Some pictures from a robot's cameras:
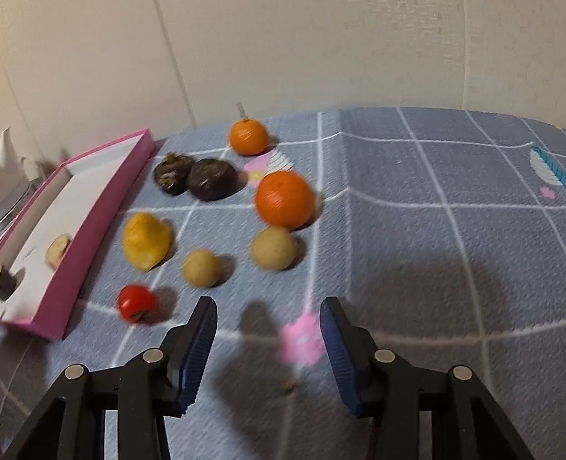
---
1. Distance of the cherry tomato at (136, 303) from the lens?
The picture puts the cherry tomato at (136, 303) at a depth of 13.4 cm.
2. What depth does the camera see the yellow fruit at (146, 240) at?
The distance from the camera to the yellow fruit at (146, 240) comes out to 17.2 cm.
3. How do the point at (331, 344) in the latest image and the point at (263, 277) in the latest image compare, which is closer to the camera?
Out of the point at (331, 344) in the latest image and the point at (263, 277) in the latest image, closest to the camera is the point at (331, 344) in the latest image.
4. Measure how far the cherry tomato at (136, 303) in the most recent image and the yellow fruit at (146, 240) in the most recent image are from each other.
As the crow flies, the cherry tomato at (136, 303) in the most recent image to the yellow fruit at (146, 240) in the most recent image is 5.2 cm.
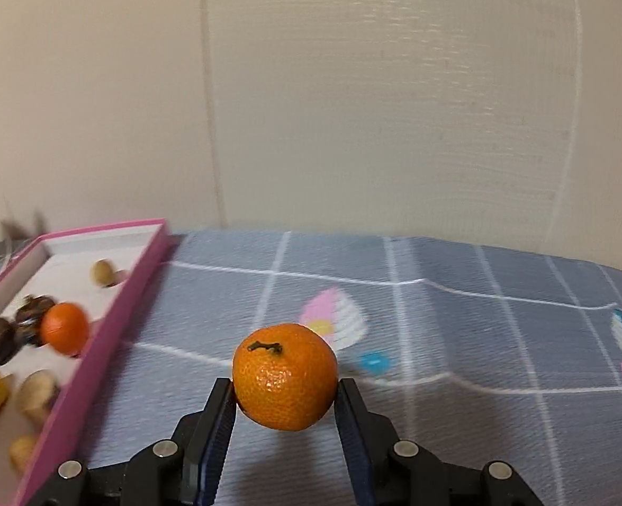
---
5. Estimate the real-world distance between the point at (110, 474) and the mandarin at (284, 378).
The estimated distance from the mandarin at (284, 378) to the point at (110, 474) is 6.2 cm.
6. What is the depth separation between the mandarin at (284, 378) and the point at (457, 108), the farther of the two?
From the viewpoint, the point at (457, 108) is farther than the mandarin at (284, 378) by approximately 18.3 cm.
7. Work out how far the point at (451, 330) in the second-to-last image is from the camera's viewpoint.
Along the camera's viewing axis, the point at (451, 330) in the second-to-last image is 11.6 cm out.
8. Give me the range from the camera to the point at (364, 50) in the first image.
The point at (364, 50) in the first image lies at roughly 27.4 cm from the camera.
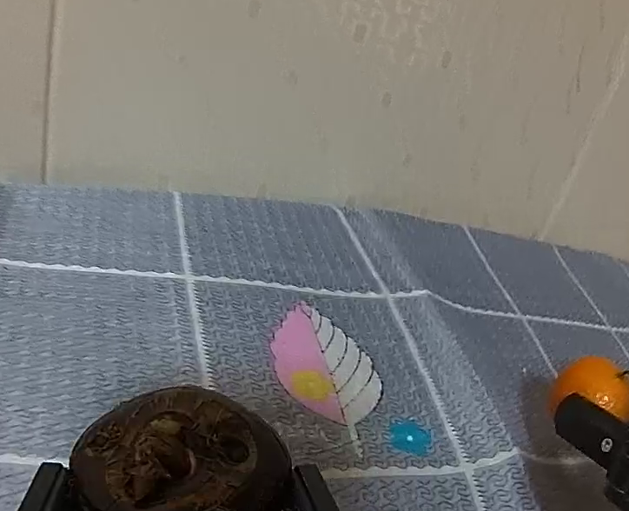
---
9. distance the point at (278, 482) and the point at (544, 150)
Taking depth into account, the point at (278, 482) and the point at (544, 150) are 37.8 cm apart.
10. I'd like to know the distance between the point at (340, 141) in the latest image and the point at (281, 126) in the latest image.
Straight-line distance, the point at (340, 141) in the latest image to the point at (281, 126) in the latest image: 4.0 cm.
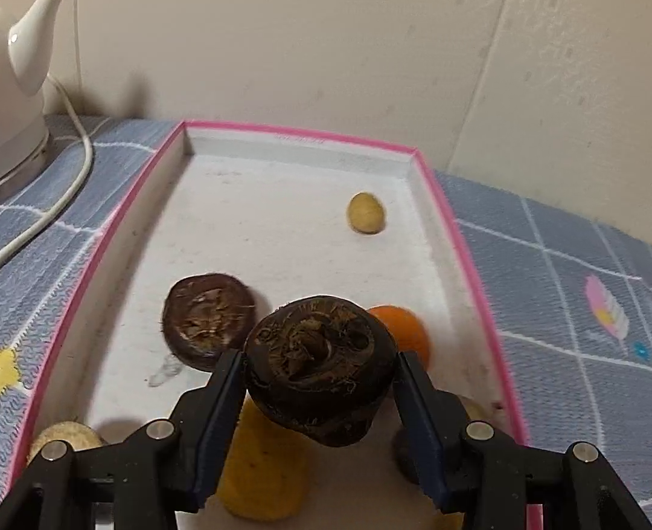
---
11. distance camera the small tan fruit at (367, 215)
The depth of the small tan fruit at (367, 215) is 22.3 cm.
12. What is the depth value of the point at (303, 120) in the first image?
Relative to the camera, the point at (303, 120) in the first image sits at a depth of 31.9 cm.
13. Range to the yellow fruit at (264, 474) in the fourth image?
Along the camera's viewing axis, the yellow fruit at (264, 474) in the fourth image is 10.3 cm out.
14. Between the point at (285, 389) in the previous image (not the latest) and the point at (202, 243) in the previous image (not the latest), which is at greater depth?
Given the point at (285, 389) in the previous image (not the latest) and the point at (202, 243) in the previous image (not the latest), the farther one from the lens is the point at (202, 243) in the previous image (not the latest).
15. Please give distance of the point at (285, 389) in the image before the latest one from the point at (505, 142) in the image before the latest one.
The distance separating the point at (285, 389) in the image before the latest one and the point at (505, 142) in the image before the latest one is roughly 27.2 cm.
